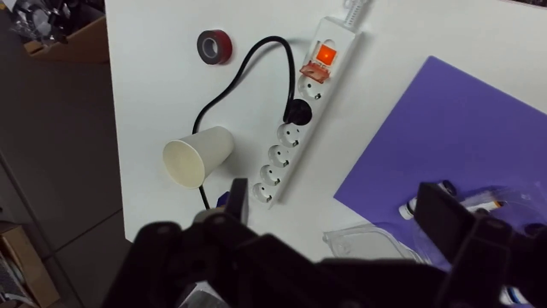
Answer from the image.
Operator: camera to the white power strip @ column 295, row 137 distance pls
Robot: Looks like 0.489 metres.
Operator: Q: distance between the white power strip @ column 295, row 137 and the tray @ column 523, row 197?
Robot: approx 0.309 metres
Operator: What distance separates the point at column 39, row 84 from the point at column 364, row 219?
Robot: My estimate is 1.294 metres.
